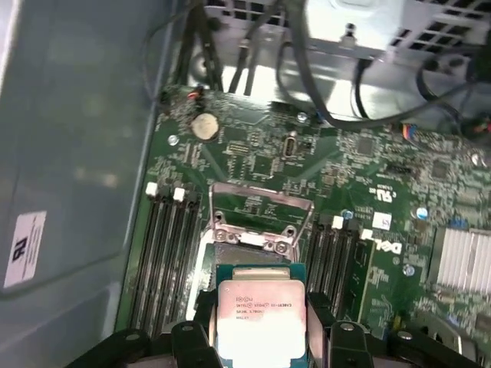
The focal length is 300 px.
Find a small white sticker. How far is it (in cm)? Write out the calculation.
Position in the image: (29, 225)
Opposite edges: (18, 283), (32, 212)
Size in the image = √((32 − 18)² + (283 − 212)²) = 72 px
Actual size ≈ 3.1 cm
Depth = focal length × actual size ÷ size in the image = 300 × 3.1 ÷ 72 = 12.9 cm
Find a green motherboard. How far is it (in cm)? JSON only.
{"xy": [397, 192], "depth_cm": 23.2}
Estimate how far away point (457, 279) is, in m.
0.219
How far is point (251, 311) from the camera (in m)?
0.142
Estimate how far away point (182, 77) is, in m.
0.255
